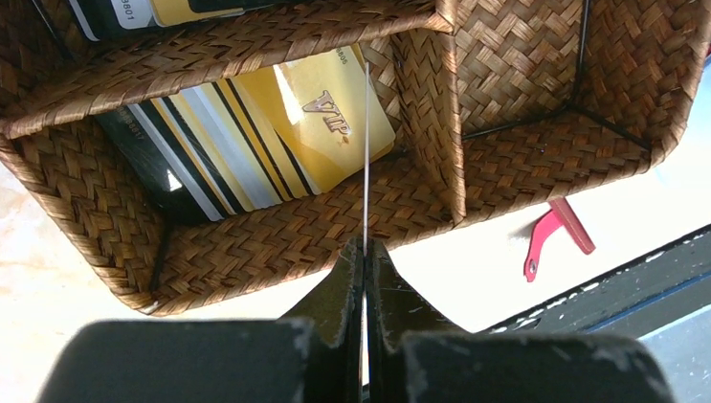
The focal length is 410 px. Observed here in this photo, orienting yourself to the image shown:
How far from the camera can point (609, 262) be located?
0.36 meters

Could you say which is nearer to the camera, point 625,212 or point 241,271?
point 241,271

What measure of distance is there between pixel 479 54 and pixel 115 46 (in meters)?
0.18

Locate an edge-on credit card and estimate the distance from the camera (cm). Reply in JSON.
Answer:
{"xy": [367, 157], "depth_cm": 21.9}

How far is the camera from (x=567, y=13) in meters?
0.22

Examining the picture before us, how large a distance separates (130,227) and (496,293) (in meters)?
0.28

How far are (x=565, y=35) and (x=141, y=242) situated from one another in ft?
0.81

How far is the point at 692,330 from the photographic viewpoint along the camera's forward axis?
1.465 ft

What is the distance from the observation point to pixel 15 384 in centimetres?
29.3

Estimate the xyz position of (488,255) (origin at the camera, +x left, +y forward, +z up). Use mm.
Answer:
(-104, 320, -42)

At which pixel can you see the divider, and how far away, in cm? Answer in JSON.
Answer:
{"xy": [431, 111], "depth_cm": 17.6}

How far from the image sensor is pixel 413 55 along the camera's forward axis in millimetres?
173

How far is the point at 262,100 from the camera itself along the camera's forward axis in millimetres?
195

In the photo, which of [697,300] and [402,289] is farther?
[697,300]

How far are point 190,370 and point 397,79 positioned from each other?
19.9 centimetres

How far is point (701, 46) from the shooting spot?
16.1 centimetres

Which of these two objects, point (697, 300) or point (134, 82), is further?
point (697, 300)

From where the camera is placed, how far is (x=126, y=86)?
0.435 feet

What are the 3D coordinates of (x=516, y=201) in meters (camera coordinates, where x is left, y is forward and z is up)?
(-0.073, 0.184, 0.000)
